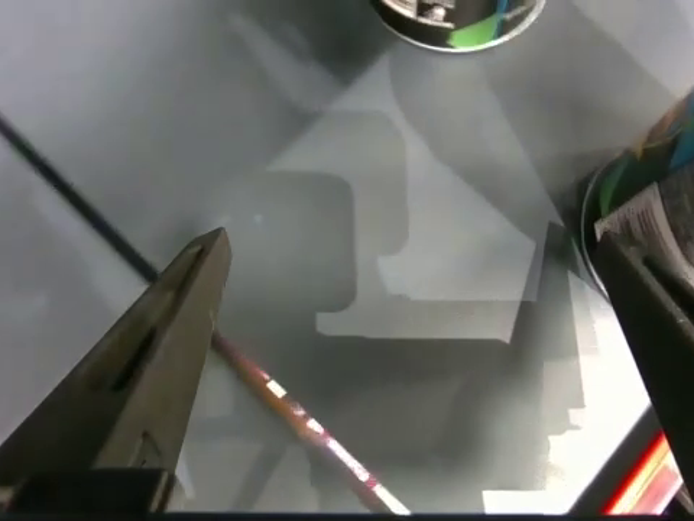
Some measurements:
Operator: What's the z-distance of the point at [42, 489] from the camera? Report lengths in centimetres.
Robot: 6.5 cm
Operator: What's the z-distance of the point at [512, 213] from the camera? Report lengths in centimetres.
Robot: 15.7 cm
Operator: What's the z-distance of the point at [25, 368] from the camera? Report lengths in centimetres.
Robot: 16.0 cm
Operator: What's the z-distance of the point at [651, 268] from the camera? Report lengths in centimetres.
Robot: 10.7 cm
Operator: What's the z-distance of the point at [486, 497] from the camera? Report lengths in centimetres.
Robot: 13.8 cm
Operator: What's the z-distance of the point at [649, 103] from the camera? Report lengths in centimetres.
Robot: 16.1 cm
